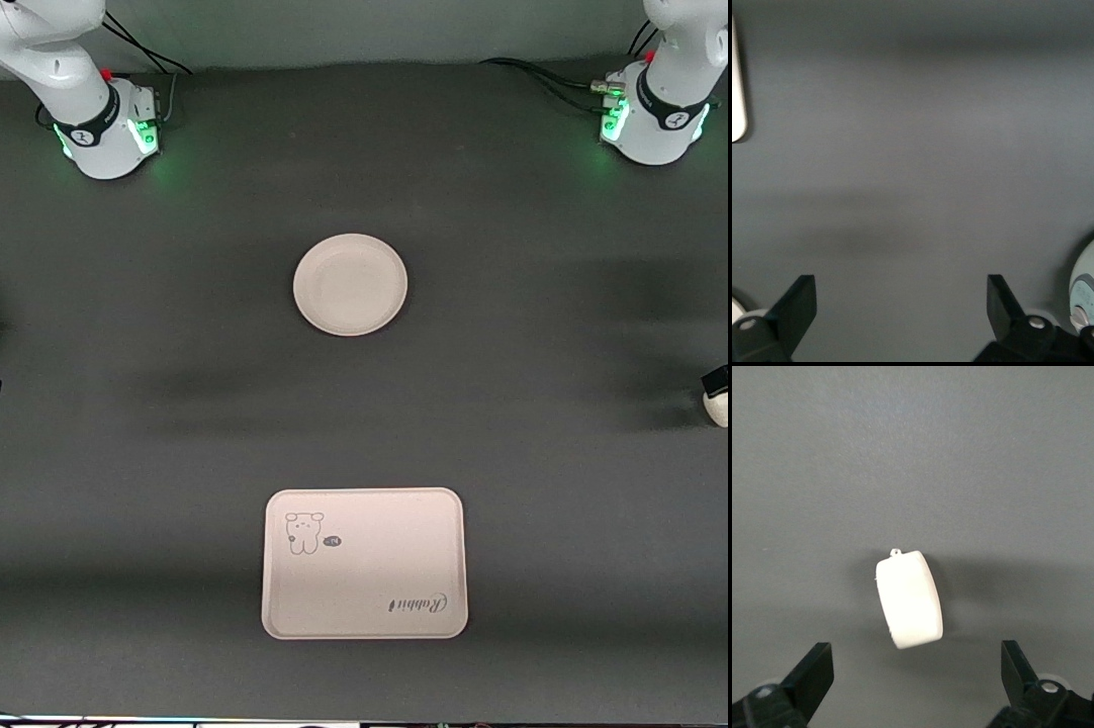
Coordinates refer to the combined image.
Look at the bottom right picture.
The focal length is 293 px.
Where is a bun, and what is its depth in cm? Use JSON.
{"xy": [910, 600], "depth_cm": 18.5}
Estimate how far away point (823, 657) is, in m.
0.14
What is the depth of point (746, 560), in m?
0.22
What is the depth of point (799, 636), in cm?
23.3
